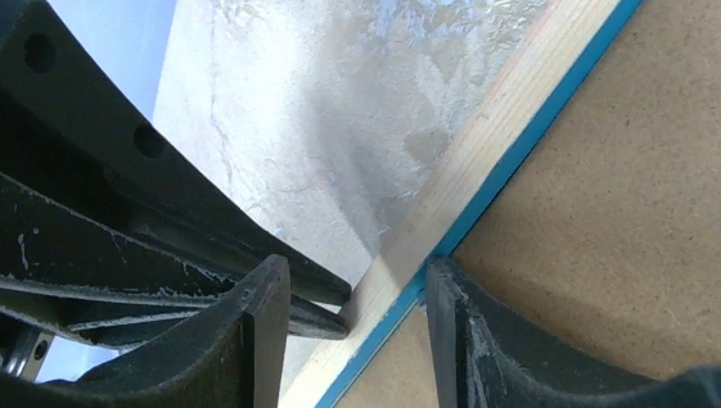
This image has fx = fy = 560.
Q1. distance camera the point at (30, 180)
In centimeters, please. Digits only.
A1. 12.1

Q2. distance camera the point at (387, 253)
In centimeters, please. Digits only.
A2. 16.2

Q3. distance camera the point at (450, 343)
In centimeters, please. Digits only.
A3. 11.0

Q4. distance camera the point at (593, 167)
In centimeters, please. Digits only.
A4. 11.3

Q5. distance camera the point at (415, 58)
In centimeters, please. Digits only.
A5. 17.7

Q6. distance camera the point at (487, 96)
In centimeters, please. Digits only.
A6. 13.0

